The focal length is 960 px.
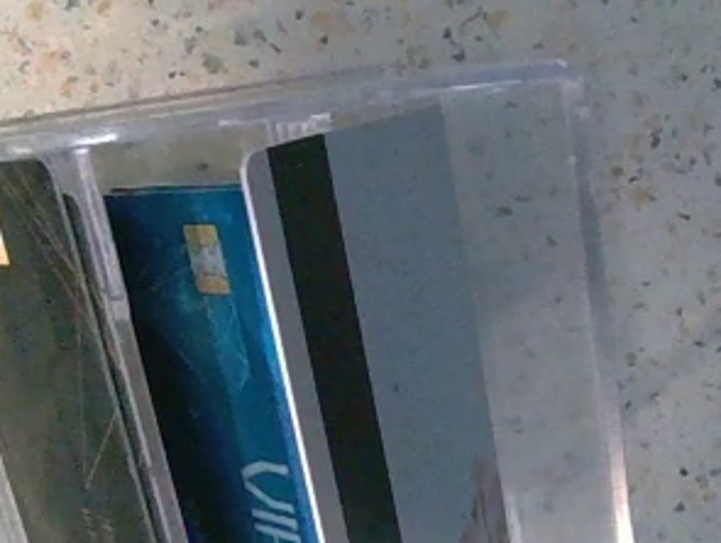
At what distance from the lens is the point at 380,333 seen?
13.8cm

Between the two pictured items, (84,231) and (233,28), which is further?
(233,28)

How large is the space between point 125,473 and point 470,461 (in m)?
0.055

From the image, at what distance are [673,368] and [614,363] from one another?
1.3 centimetres

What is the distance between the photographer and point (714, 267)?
0.190 metres

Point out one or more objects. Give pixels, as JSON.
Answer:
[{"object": "clear tray", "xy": [218, 108]}]

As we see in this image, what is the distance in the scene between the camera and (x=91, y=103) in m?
0.186

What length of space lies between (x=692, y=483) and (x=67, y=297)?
0.436 feet

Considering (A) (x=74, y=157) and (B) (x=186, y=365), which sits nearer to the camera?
(A) (x=74, y=157)

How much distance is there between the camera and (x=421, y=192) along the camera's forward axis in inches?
5.96

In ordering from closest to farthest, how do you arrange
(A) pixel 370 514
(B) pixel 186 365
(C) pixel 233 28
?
(A) pixel 370 514 → (B) pixel 186 365 → (C) pixel 233 28

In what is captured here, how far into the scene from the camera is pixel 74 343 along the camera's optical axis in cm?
15.0

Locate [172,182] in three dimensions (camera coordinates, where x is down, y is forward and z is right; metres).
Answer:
(-0.016, 0.187, -0.034)

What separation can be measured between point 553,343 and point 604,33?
0.205 feet

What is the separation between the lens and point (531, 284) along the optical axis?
7.53 inches

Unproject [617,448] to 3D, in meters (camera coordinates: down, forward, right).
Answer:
(0.038, 0.199, 0.055)

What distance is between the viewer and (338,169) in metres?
0.130

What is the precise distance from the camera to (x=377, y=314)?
0.137 meters
